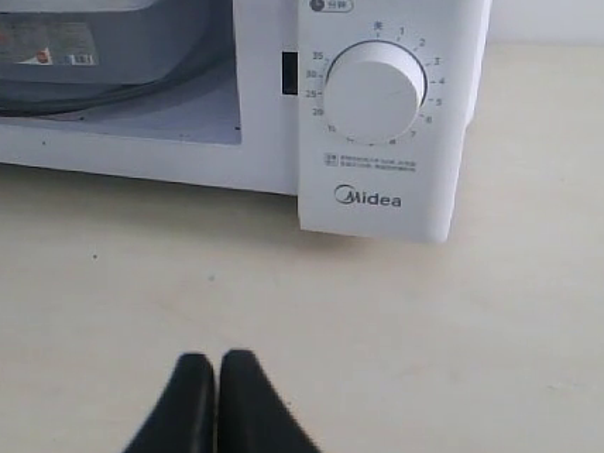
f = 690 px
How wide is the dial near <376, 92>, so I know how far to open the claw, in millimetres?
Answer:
44 millimetres
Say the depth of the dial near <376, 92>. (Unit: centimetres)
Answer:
31.1 centimetres
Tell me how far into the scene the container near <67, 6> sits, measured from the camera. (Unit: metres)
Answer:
0.430 metres
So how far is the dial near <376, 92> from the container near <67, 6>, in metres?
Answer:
0.215 metres
